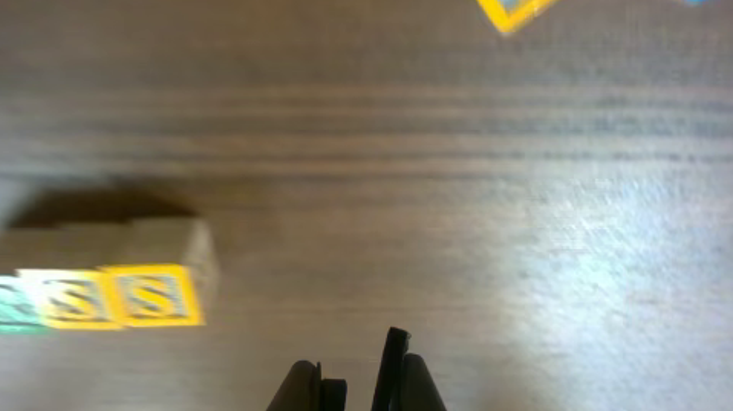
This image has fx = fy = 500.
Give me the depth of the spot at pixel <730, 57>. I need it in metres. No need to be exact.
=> 0.18 m.
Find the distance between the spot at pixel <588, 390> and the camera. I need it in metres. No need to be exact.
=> 0.27 m.
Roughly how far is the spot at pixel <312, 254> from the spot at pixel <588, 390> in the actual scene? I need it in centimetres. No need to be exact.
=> 17 cm.
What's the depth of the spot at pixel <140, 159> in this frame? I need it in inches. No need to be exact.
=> 7 in.
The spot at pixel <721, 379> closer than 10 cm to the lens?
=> No.
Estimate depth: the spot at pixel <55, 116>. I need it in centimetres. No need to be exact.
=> 18 cm.
